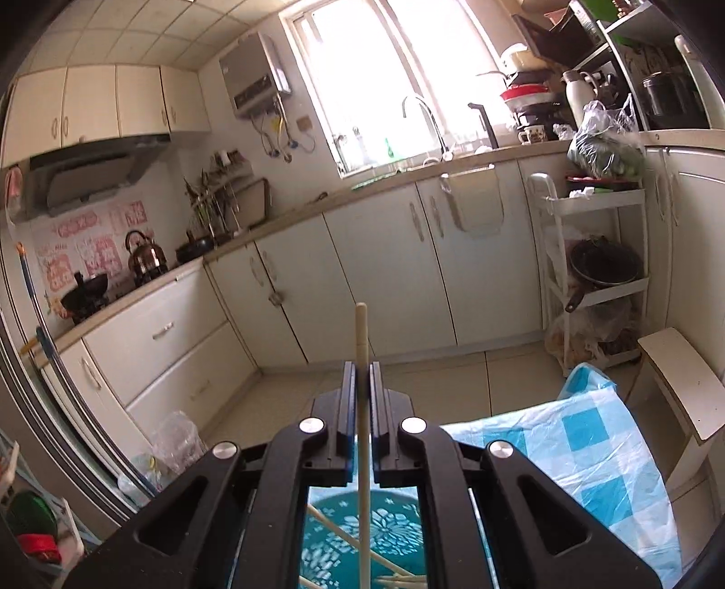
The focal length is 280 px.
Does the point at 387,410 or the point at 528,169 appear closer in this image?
the point at 387,410

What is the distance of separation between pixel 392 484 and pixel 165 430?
1.06 meters

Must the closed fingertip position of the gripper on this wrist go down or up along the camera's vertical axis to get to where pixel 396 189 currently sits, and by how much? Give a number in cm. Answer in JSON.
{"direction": "up", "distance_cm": 43.1}

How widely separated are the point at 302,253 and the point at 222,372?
2.490ft

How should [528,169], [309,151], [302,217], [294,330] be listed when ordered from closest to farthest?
[528,169] → [302,217] → [294,330] → [309,151]

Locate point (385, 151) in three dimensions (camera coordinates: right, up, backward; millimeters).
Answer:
(126, 840, -1377)

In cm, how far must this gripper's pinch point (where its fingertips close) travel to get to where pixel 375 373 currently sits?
1.9

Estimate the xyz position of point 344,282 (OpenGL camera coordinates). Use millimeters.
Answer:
(-76, 86, -1126)

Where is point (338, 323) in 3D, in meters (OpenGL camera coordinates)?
(-0.108, -0.087, -1.223)

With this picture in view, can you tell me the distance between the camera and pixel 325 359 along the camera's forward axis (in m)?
1.34

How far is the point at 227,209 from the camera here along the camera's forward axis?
5.270 feet

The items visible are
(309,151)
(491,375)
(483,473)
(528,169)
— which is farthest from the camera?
(309,151)

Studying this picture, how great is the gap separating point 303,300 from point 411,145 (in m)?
0.99

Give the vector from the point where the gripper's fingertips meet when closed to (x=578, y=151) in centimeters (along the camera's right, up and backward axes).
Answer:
(60.6, 46.6, -39.1)

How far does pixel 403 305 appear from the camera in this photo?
1096mm

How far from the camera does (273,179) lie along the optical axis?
1.55 meters

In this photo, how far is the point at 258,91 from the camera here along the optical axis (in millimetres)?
1164

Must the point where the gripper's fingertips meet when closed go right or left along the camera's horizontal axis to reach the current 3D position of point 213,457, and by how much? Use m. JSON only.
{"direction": "left", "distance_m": 0.041}

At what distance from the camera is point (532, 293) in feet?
3.00

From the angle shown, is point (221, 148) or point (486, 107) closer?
point (486, 107)

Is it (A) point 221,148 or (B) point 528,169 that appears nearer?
(B) point 528,169

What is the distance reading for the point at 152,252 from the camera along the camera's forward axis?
117.7cm

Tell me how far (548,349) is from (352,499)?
0.91 m

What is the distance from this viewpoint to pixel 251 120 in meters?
1.38

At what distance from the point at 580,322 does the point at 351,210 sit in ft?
2.88

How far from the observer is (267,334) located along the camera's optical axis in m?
1.38
